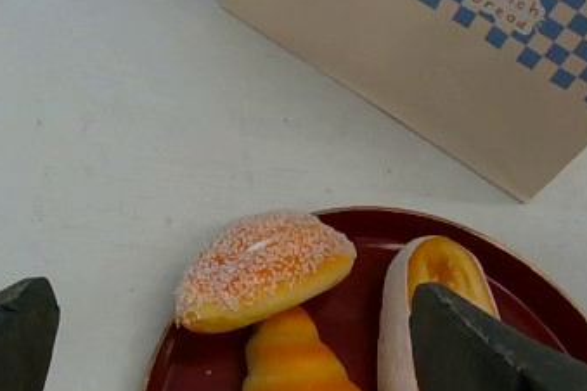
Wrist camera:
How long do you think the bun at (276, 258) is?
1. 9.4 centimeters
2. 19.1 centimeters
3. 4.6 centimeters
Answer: 1
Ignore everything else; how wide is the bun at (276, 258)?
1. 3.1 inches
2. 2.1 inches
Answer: 2
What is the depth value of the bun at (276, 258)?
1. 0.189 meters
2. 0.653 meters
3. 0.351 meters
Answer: 3
